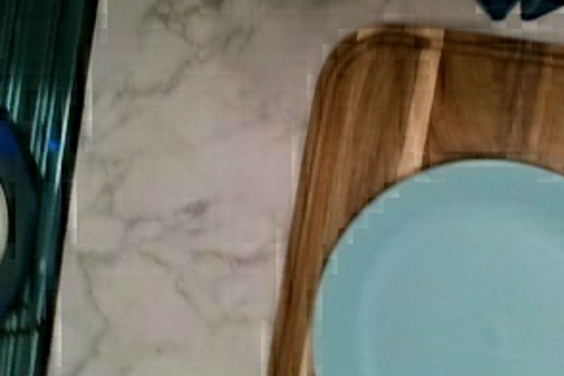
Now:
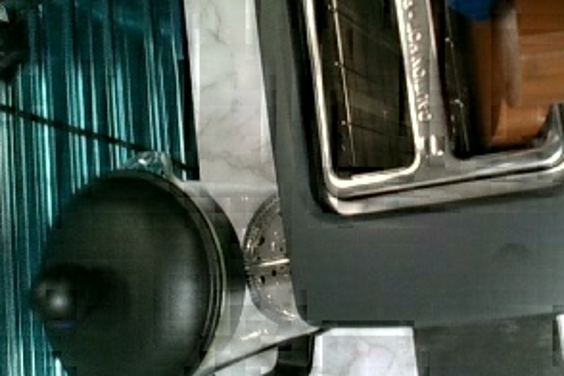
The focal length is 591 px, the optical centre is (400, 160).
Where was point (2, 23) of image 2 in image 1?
out of view
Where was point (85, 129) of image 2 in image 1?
out of view
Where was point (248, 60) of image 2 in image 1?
out of view
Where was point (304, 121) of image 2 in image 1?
out of view
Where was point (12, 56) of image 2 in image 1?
out of view
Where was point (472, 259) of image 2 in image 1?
out of view
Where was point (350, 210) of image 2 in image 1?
out of view
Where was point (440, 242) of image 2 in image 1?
out of view
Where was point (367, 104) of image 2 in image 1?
out of view
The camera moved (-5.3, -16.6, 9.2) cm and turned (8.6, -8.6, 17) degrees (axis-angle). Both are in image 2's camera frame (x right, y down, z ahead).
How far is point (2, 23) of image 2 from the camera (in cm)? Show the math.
Same point in image 1: out of view, so can't triangulate
Depth: about 54.7 cm
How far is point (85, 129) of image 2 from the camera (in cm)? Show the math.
Same point in image 1: out of view, so can't triangulate
Depth: about 52.1 cm
